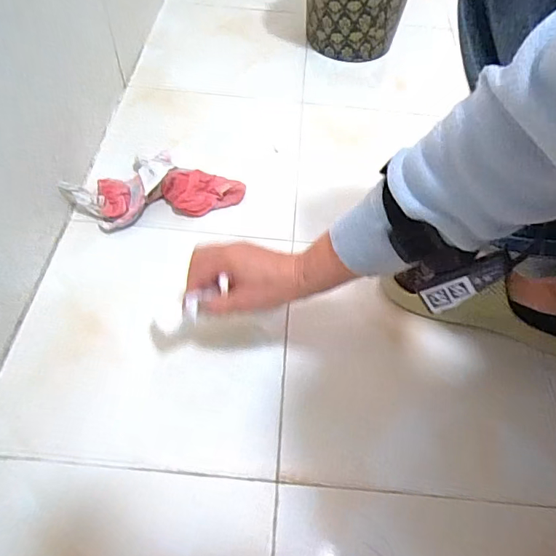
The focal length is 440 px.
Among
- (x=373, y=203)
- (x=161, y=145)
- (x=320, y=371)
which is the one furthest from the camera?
(x=161, y=145)

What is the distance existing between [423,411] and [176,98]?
2.018ft

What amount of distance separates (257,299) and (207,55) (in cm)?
62.1

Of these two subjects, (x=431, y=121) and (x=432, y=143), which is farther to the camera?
(x=431, y=121)

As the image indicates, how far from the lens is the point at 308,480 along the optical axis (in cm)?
43.2

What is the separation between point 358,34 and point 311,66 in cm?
9.9

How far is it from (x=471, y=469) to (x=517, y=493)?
0.044m

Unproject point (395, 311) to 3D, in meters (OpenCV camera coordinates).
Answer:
(0.144, 0.041, 0.544)

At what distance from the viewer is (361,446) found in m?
0.461

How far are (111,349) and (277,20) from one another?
75.5 centimetres

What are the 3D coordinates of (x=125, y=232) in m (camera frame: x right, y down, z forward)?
(-0.200, -0.060, 0.583)

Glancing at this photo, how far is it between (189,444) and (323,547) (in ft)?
0.513

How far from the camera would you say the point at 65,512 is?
0.403 metres

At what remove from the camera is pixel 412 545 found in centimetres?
40.3

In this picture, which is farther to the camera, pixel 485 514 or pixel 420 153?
pixel 485 514

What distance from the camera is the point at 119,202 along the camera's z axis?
1.912ft

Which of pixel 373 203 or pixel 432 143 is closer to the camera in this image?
pixel 432 143

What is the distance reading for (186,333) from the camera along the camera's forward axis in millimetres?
496

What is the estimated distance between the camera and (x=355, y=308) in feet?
1.779

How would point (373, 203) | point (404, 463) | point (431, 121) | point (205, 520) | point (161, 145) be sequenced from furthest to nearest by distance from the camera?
point (431, 121)
point (161, 145)
point (404, 463)
point (205, 520)
point (373, 203)

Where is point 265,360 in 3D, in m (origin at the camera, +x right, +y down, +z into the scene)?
(-0.014, 0.093, 0.502)

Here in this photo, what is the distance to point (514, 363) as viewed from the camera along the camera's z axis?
1.719ft

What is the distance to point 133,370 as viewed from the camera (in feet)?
1.581
